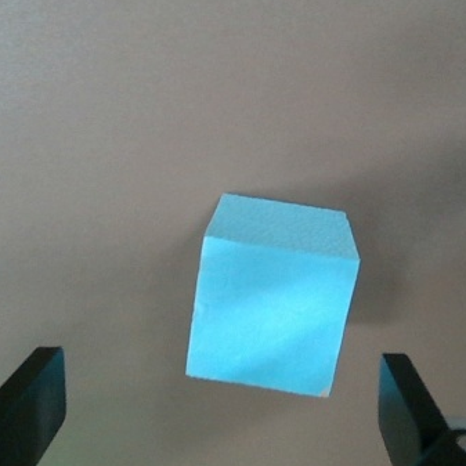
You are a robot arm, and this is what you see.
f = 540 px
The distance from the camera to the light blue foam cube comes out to 20 centimeters.
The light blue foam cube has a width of 6 centimeters.
